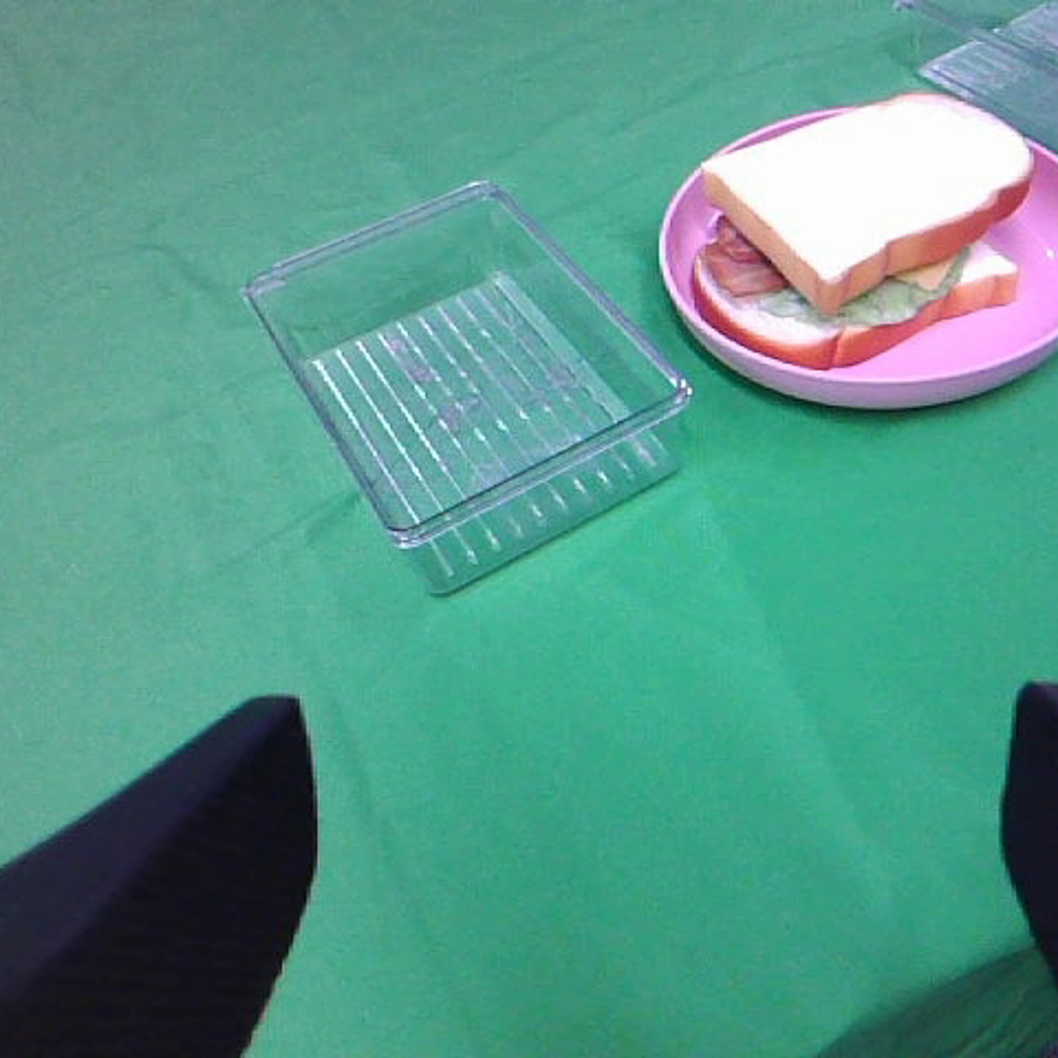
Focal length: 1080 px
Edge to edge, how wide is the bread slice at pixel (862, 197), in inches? Close to 5.4 inches.
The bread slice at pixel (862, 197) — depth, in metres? Roughly 0.492 metres.
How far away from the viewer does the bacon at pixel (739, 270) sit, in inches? Estimated at 19.9 inches.
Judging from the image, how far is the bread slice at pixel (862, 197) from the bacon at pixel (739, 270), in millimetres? It's about 64 millimetres.
